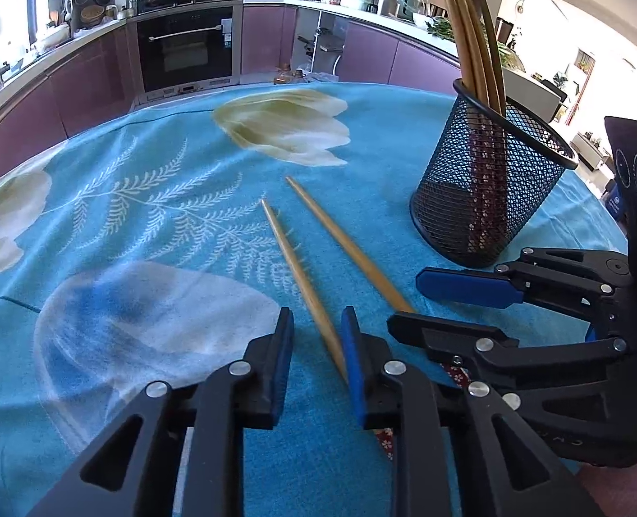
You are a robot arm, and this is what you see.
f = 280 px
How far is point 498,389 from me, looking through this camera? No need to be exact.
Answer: 7 cm
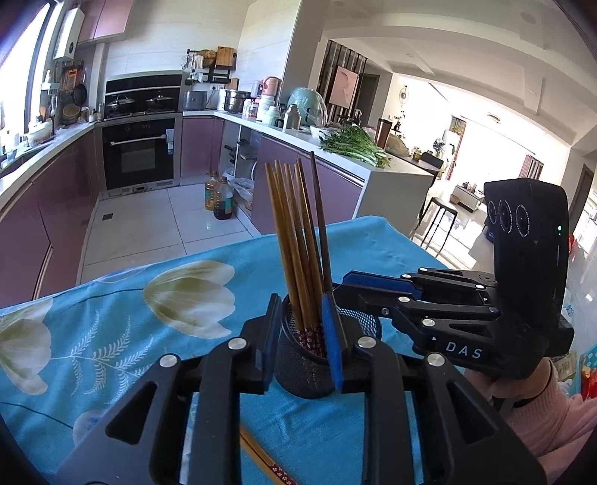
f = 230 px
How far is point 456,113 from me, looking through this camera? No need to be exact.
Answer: 416 cm
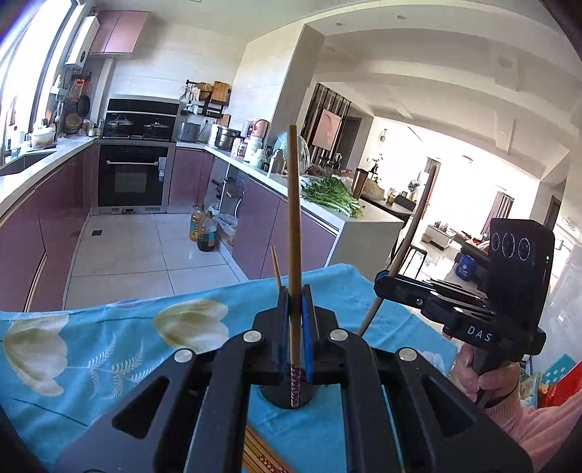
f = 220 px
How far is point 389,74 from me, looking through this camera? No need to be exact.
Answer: 188 cm
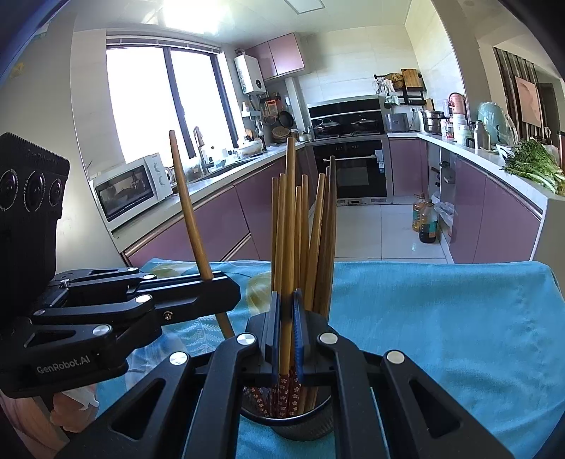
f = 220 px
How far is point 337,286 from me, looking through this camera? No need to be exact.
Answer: 30 cm
